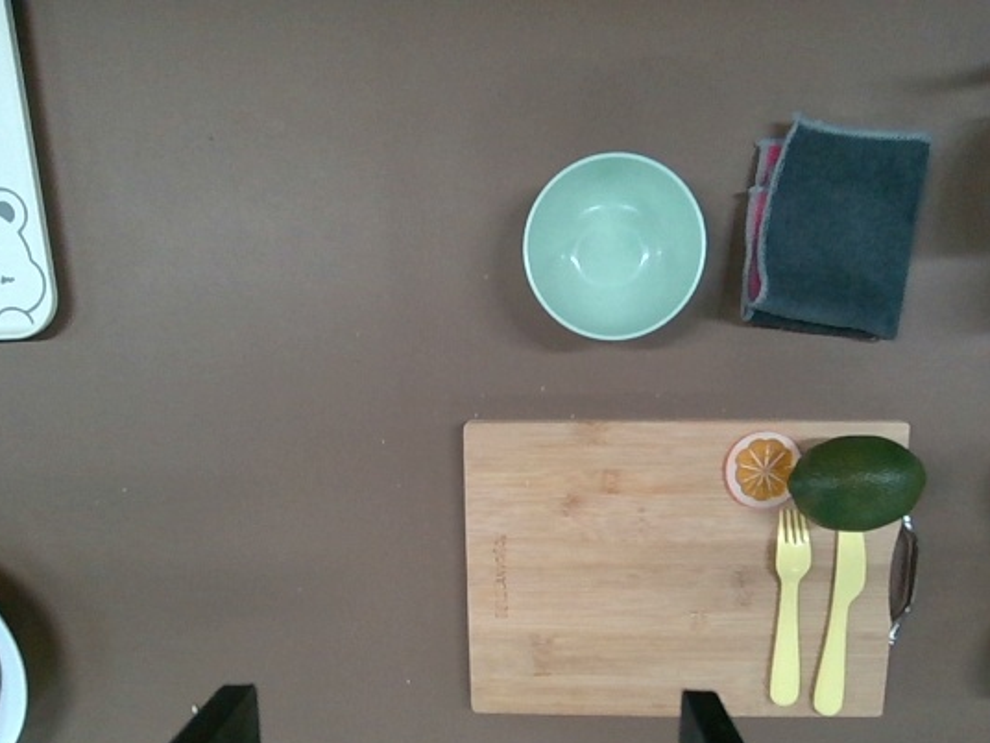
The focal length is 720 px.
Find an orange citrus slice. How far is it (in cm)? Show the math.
Position in the image: (760, 462)
Endpoints: (749, 506), (769, 433)
Size in pixels = sqrt((769 - 749)^2 + (506 - 433)^2) = 76 px
Real size: about 5.6 cm
Depth = focal length * real size / size in pixels = 720 * 5.6 / 76 = 53.1 cm
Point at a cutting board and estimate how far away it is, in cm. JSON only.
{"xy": [623, 583], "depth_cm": 55.4}
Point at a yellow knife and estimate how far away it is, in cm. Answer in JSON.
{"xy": [848, 546], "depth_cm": 53.6}
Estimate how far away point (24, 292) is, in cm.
54.6
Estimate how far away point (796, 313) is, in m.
0.49
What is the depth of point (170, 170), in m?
0.53
